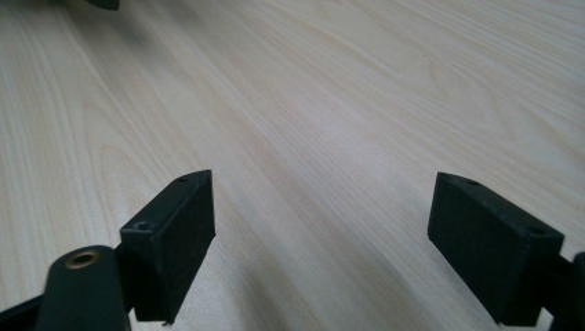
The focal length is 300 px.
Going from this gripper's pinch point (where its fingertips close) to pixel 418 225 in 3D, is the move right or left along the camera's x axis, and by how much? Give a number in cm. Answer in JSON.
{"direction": "right", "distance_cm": 4.4}

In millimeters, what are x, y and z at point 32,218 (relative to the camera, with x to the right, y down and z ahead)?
(-119, 24, 136)

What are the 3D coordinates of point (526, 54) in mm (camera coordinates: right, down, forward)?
(143, -68, 181)

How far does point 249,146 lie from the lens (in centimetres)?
15.3

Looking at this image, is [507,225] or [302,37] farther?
[302,37]

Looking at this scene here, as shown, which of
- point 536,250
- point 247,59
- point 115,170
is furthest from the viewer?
point 247,59

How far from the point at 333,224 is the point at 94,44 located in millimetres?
212

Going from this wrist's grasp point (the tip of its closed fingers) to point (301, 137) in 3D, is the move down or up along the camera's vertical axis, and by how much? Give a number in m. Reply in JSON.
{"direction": "up", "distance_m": 0.021}

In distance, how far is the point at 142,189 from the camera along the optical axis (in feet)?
0.47

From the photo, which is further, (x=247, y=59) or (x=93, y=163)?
(x=247, y=59)

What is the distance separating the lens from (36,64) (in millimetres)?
203

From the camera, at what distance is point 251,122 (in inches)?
6.40

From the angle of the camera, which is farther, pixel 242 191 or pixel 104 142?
pixel 104 142

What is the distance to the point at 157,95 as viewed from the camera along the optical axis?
179 millimetres

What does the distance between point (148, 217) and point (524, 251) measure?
0.08 metres

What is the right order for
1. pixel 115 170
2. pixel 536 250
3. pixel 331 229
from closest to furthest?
pixel 536 250, pixel 331 229, pixel 115 170

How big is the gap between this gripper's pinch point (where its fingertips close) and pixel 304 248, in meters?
0.03

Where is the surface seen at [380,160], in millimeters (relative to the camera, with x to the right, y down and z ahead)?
(42, -2, 144)

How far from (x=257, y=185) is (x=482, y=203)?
0.299 feet

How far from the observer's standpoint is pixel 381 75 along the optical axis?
178mm

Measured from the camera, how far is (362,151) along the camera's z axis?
148 millimetres

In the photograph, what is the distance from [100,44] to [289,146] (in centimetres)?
16.7

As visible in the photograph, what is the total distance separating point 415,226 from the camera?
0.12 metres

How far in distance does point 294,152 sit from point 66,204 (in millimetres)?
110

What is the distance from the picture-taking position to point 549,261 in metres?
0.06

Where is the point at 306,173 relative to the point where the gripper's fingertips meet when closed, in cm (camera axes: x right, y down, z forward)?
(-0.2, -0.3, 3.0)

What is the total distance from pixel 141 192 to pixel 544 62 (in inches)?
9.25
